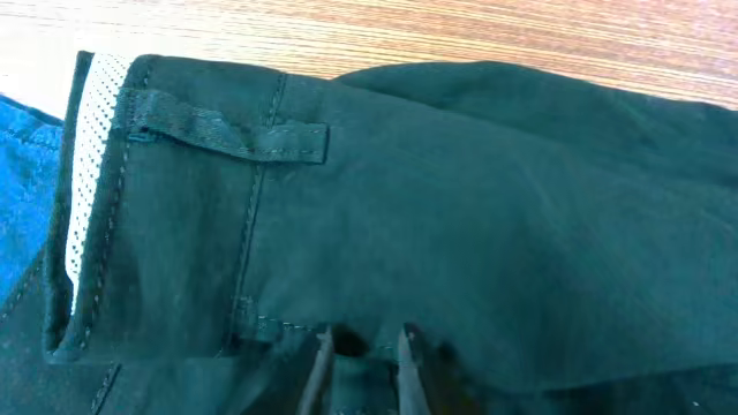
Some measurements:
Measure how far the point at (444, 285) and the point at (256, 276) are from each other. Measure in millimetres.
approximately 76 mm

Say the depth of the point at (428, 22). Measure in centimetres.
approximately 20.2 cm

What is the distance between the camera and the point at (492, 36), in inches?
approximately 8.0 in

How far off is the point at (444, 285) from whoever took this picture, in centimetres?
approximately 15.6 cm

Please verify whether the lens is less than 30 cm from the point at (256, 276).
yes

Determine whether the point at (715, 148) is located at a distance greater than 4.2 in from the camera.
yes

